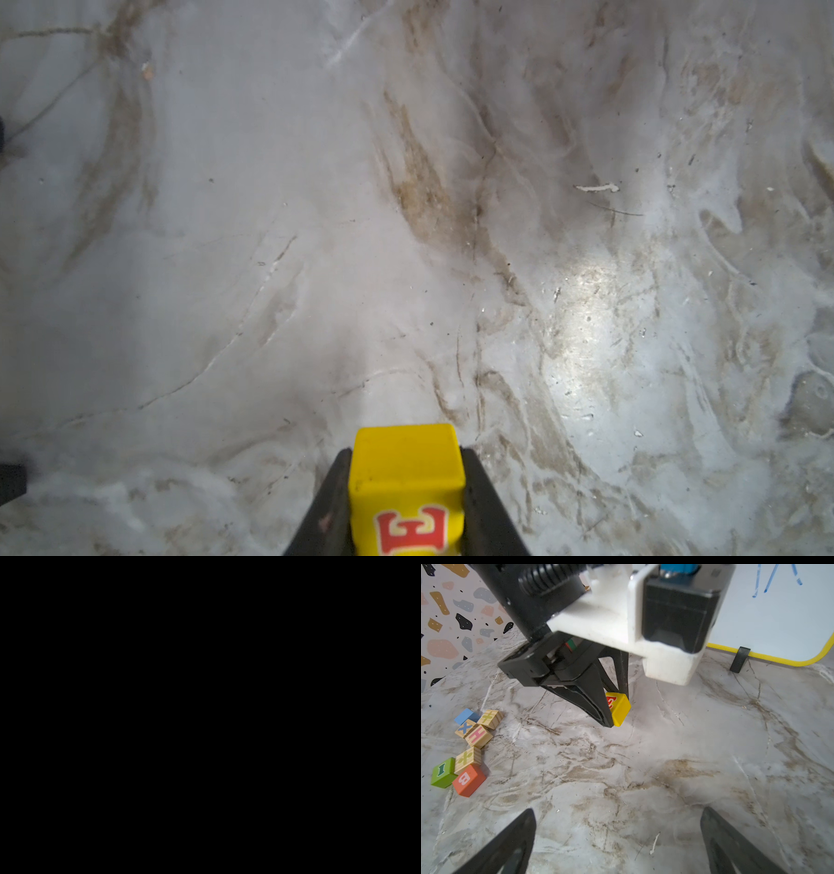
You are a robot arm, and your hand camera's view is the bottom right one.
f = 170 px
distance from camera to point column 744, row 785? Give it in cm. 17.9
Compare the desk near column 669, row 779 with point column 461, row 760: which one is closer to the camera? desk near column 669, row 779
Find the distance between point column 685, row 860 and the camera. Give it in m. 0.155
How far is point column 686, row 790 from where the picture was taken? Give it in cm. 18.5
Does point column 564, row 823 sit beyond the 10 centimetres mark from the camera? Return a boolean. True
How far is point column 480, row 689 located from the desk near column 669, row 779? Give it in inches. 16.8
